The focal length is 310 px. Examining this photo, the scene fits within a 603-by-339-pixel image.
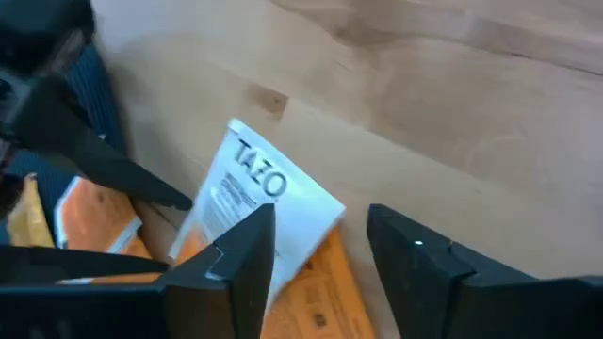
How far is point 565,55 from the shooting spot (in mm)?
81

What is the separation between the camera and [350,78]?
0.360 feet

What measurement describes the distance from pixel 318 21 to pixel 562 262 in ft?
0.355

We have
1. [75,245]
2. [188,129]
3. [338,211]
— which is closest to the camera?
[338,211]

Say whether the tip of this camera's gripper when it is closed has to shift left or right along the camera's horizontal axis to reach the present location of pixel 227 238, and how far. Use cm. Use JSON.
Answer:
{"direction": "left", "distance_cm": 2.8}

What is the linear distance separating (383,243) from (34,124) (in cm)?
13.8

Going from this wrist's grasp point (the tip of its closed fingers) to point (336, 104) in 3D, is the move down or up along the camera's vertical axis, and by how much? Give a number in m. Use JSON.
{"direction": "up", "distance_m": 0.042}

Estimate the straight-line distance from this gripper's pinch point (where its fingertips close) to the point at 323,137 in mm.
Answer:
31

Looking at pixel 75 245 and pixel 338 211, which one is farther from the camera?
pixel 75 245

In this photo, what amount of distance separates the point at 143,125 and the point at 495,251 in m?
0.170

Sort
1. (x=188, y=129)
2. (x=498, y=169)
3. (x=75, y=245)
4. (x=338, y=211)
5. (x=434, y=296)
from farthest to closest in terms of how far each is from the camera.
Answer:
(x=75, y=245) > (x=188, y=129) > (x=338, y=211) > (x=498, y=169) > (x=434, y=296)

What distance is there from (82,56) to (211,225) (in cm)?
13.1

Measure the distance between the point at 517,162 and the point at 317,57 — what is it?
2.91 inches

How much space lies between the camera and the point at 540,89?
0.084 metres

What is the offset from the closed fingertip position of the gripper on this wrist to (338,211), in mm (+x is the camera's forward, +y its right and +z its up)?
(6, 4, 2)

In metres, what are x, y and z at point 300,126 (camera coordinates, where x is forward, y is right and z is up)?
(0.121, 0.000, 0.016)

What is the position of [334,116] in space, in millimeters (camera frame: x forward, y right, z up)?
(113, 13, 19)

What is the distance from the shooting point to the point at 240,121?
13.5cm

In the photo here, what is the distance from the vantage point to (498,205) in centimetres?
9.0

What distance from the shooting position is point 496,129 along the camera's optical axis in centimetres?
8.9

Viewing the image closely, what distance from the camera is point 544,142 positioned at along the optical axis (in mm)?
84

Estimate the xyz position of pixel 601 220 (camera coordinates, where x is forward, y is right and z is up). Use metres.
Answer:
(0.080, 0.079, -0.014)

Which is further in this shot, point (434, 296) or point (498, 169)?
point (498, 169)

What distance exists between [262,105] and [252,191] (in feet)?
0.121

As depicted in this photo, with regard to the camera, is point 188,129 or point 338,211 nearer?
point 338,211

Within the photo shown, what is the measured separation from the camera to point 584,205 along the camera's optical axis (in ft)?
0.266

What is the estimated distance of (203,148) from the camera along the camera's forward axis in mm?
146
